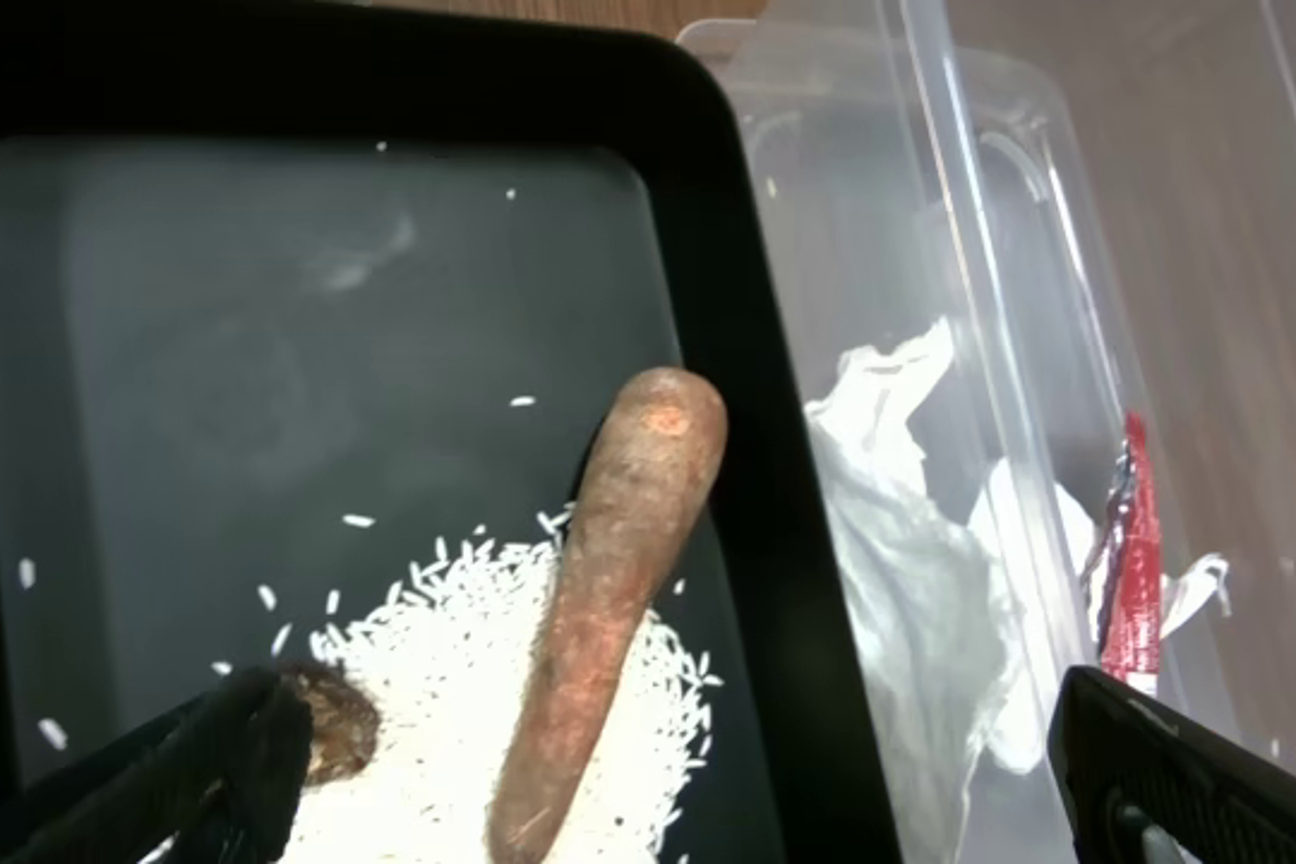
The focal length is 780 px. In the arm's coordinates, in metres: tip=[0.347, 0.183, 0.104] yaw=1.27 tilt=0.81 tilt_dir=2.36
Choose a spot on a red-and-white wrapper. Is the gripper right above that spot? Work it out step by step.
Red-and-white wrapper: pixel (1129, 639)
Spot straight below the gripper: (476, 664)
Offset right in the picture ≈ 0.209 m
Offset up in the picture ≈ 0.006 m
Picture right, in the arm's axes = (cos(yaw), sin(yaw)) = (cos(1.27), sin(1.27)) = (0.296, 0.955)
Picture up, in the arm's axes = (-sin(yaw), cos(yaw)) = (-0.955, 0.296)
Move = offset right * picture right + offset up * picture up = 0.209 * (0.296, 0.955) + 0.006 * (-0.955, 0.296) = (0.056, 0.201) m
New position = tip + move = (0.347, 0.183) + (0.056, 0.201) = (0.403, 0.384) m
Length of the move = sqrt(0.056^2 + 0.201^2) = 0.209 m
Lined up (within 0.02 m)? 0.209 >= 0.02, so no
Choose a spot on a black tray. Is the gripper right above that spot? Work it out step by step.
Black tray: pixel (243, 382)
Spot straight below the gripper: (476, 664)
Offset right in the picture ≈ -0.060 m
Offset up in the picture ≈ 0.066 m
Picture right, in the arm's axes = (cos(yaw), sin(yaw)) = (cos(1.27), sin(1.27)) = (0.296, 0.955)
Picture up, in the arm's axes = (-sin(yaw), cos(yaw)) = (-0.955, 0.296)
Move = offset right * picture right + offset up * picture up = -0.060 * (0.296, 0.955) + 0.066 * (-0.955, 0.296) = (-0.081, -0.038) m
New position = tip + move = (0.347, 0.183) + (-0.081, -0.038) = (0.266, 0.145) m
Length of the move = sqrt((-0.081)^2 + (-0.038)^2) = 0.089 m
Lined up (within 0.02 m)? 0.089 >= 0.02, so no
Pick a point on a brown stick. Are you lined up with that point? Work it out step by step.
Brown stick: pixel (661, 442)
Spot straight below the gripper: (476, 664)
Offset right in the picture ≈ 0.037 m
Offset up in the picture ≈ 0.054 m
Picture right, in the arm's axes = (cos(yaw), sin(yaw)) = (cos(1.27), sin(1.27)) = (0.296, 0.955)
Picture up, in the arm's axes = (-sin(yaw), cos(yaw)) = (-0.955, 0.296)
Move = offset right * picture right + offset up * picture up = 0.037 * (0.296, 0.955) + 0.054 * (-0.955, 0.296) = (-0.041, 0.051) m
New position = tip + move = (0.347, 0.183) + (-0.041, 0.051) = (0.306, 0.234) m
Length of the move = sqrt((-0.041)^2 + 0.051^2) = 0.065 m
Lined up (within 0.02 m)? 0.065 >= 0.02, so no
